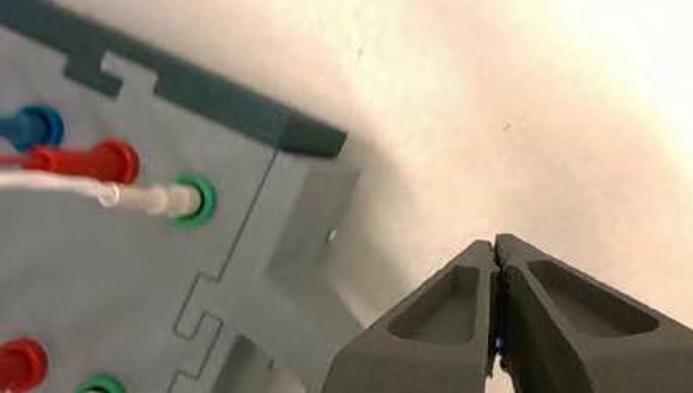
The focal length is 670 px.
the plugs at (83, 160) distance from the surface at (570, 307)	13cm
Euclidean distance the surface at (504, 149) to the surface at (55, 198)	15cm
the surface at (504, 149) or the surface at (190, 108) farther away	The surface at (504, 149)
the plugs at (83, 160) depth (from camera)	18cm
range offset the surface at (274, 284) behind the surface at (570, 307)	8cm
